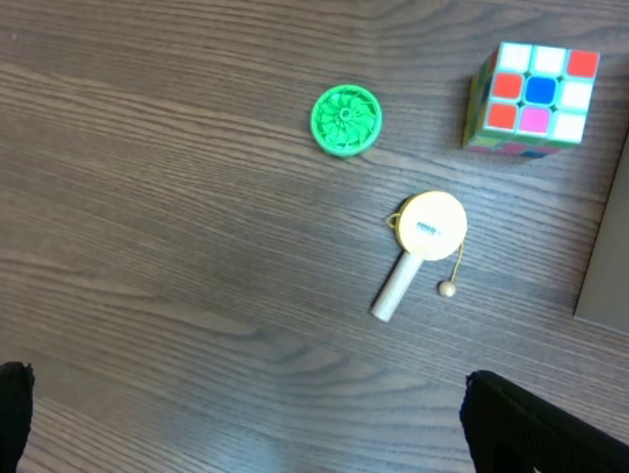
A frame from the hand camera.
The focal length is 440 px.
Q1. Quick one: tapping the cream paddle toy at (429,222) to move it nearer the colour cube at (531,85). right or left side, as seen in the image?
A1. Left

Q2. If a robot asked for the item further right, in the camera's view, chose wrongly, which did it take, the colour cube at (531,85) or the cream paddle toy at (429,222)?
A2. The cream paddle toy

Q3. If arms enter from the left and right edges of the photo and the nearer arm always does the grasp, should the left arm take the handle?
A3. No

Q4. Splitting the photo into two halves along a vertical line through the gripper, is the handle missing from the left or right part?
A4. Left

